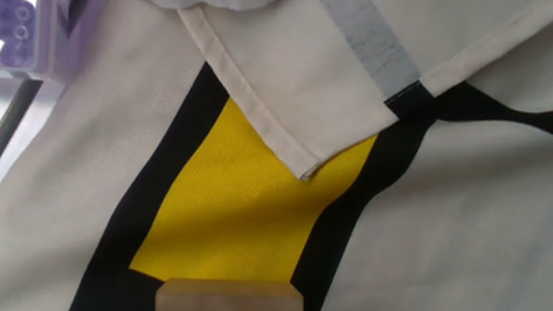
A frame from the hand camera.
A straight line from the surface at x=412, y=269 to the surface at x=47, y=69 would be twenty-one centimetres long.
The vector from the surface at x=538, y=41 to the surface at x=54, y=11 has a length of twenty-five centimetres.
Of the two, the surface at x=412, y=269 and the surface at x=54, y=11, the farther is the surface at x=412, y=269.
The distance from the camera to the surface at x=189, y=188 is thirty-two centimetres.
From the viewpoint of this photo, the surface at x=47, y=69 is twenty-eight centimetres away.
